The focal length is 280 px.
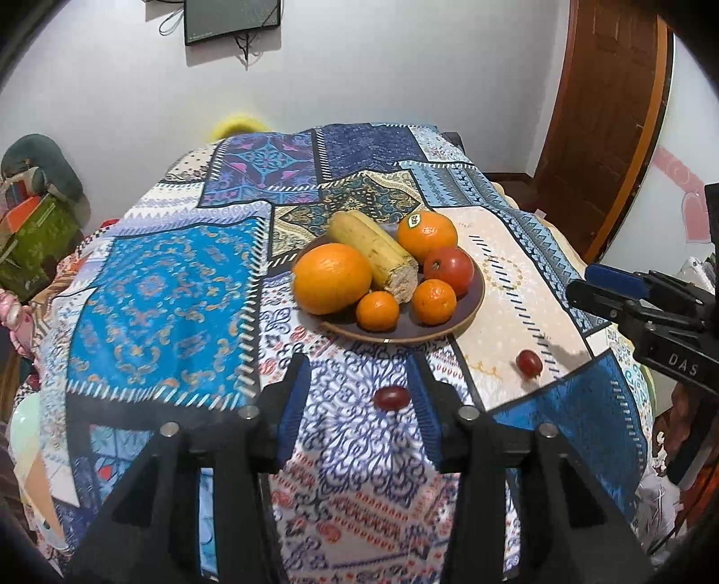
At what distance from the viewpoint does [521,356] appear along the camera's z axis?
0.715 ft

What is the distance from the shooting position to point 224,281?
0.899 ft

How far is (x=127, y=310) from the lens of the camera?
0.203 m

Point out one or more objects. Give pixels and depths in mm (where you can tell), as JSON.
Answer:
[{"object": "dark plate", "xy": [405, 335], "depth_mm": 210}, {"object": "wooden door", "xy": [602, 134]}, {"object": "tomato", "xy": [449, 269], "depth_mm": 233}]

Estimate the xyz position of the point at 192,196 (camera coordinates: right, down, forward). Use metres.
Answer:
(-0.270, -0.150, 0.366)

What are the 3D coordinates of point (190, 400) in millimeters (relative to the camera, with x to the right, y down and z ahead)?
(-137, 90, 180)

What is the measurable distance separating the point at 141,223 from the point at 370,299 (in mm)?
377

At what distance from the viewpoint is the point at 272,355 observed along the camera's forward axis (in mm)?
217

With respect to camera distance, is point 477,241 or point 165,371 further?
point 477,241

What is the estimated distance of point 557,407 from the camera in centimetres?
18.8

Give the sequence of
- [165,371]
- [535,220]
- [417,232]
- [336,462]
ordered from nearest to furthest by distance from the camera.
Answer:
[336,462], [165,371], [417,232], [535,220]

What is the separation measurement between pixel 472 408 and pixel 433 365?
0.494ft

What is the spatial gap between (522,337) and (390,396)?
153 millimetres

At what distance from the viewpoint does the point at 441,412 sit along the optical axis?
7.7cm

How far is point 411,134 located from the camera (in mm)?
524

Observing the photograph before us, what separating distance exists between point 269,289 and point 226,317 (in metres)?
0.052

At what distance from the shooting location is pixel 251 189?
1.263 feet

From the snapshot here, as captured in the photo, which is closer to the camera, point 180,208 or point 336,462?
point 336,462
